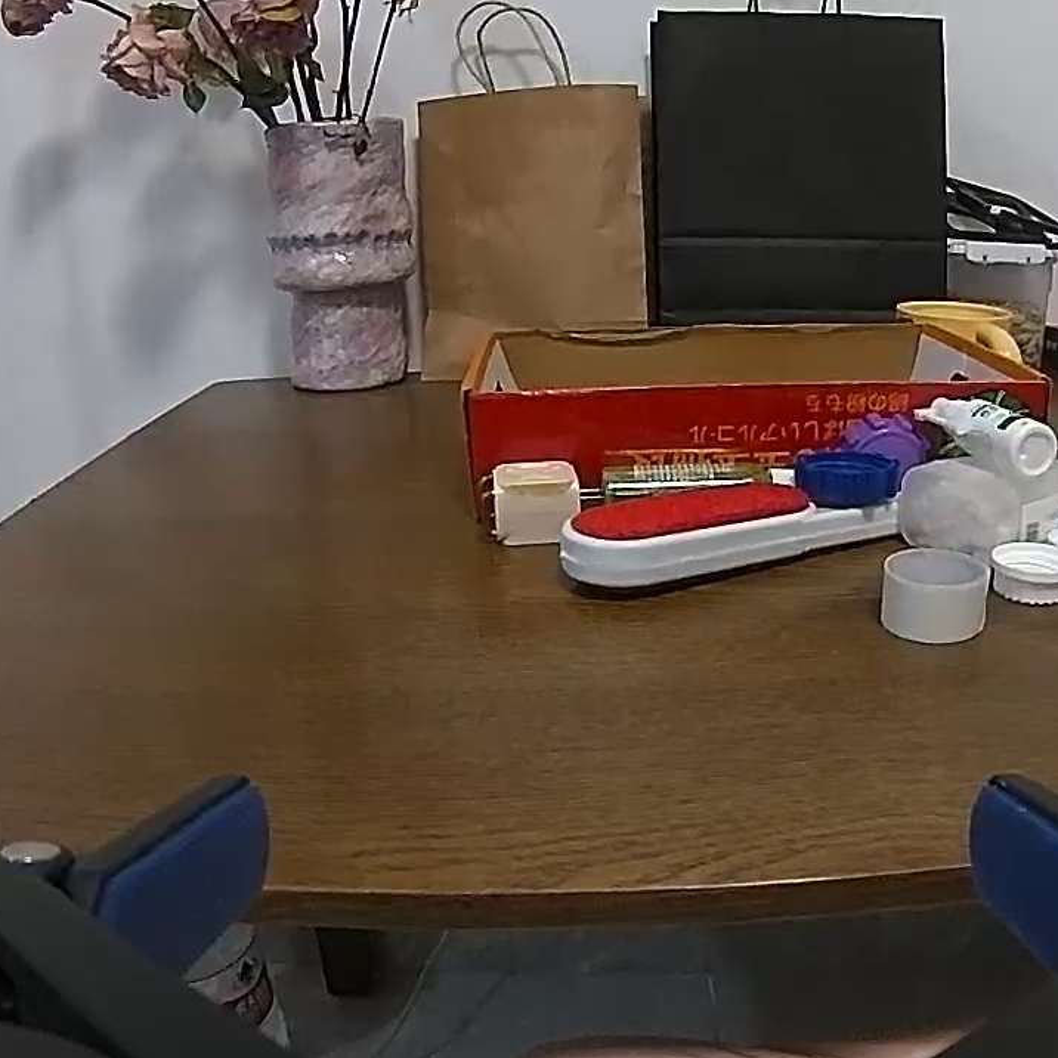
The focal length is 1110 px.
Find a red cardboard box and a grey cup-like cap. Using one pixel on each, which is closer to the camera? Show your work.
Red cardboard box: pixel (748, 408), depth ≈ 59.2 cm
Grey cup-like cap: pixel (933, 596), depth ≈ 43.5 cm
Compare the depths: 43.5 < 59.2
Closer: grey cup-like cap
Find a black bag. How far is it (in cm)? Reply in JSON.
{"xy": [800, 172], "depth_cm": 90.7}
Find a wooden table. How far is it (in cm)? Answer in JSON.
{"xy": [334, 681], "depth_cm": 42.0}
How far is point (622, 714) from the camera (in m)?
0.39
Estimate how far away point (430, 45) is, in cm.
97.2
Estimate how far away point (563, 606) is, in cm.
48.8
